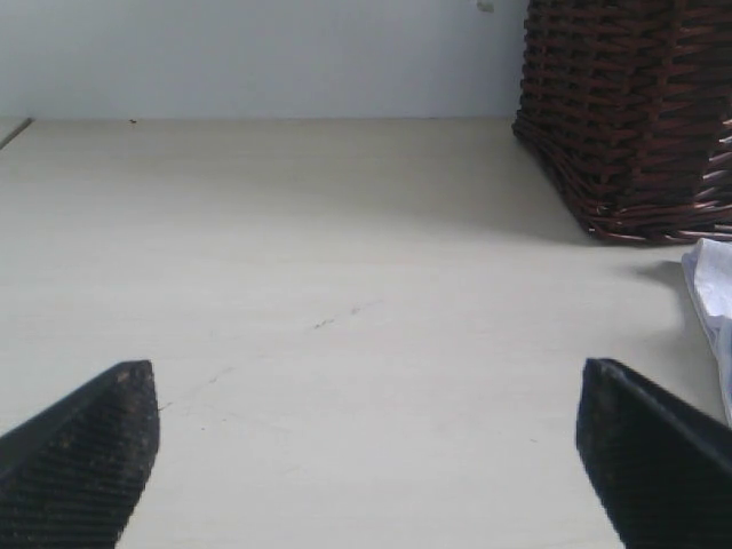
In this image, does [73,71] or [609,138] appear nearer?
[609,138]

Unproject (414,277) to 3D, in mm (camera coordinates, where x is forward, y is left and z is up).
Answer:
(418, -38, -21)

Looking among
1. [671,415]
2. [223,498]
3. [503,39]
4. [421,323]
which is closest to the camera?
[671,415]

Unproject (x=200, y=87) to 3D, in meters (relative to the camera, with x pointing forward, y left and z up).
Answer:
(0.644, 0.186, 0.184)

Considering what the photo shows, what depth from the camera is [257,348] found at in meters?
0.357

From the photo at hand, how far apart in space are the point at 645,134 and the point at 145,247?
383 millimetres

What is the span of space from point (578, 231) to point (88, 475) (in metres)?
0.439

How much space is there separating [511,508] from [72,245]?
37.5 centimetres

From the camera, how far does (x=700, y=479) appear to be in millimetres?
80

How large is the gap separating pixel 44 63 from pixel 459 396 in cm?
58.2

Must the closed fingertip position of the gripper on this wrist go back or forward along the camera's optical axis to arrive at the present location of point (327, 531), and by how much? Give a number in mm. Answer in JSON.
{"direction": "forward", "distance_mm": 142}

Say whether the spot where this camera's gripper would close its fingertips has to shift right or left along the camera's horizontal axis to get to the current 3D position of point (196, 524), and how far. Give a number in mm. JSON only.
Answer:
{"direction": "left", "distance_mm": 80}

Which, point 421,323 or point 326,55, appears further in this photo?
point 326,55

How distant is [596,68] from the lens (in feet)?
1.393

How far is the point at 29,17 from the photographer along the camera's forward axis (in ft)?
1.960

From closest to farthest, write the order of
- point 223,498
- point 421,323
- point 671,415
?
point 671,415, point 223,498, point 421,323

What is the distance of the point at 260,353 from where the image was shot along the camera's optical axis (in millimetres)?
354

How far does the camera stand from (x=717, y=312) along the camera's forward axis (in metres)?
0.384

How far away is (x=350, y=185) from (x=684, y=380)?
314 mm

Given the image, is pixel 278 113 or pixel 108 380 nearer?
pixel 108 380

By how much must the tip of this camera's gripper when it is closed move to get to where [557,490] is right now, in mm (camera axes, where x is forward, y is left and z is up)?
(158, -93, -86)

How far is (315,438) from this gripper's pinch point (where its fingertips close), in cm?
19.7

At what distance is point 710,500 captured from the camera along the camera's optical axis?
0.078 metres

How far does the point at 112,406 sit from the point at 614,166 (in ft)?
1.345

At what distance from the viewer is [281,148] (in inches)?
23.67

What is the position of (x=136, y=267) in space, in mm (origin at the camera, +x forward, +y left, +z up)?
(429, 172, -14)

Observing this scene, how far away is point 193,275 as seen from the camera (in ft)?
1.381
